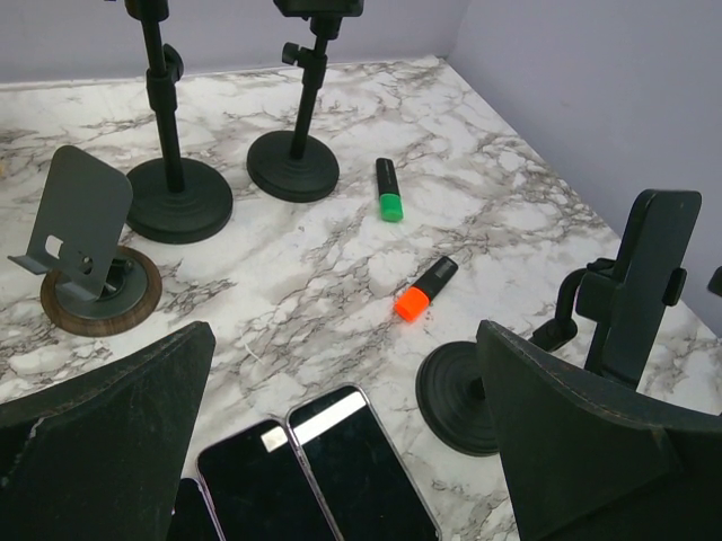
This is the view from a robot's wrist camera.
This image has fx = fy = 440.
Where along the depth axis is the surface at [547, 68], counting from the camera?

0.711 meters

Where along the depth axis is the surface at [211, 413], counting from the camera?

0.359 meters

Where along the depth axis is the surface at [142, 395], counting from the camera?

0.102 meters

